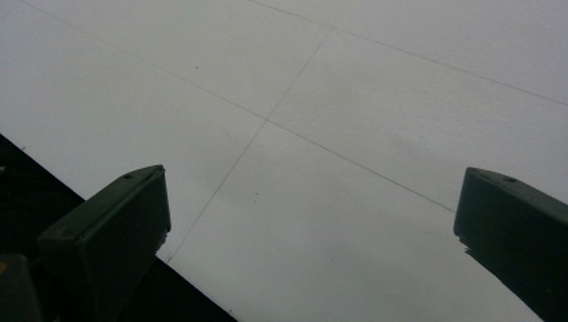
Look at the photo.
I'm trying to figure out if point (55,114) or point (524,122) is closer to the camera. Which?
point (524,122)

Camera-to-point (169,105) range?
21.8 centimeters

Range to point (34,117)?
23.2 centimeters

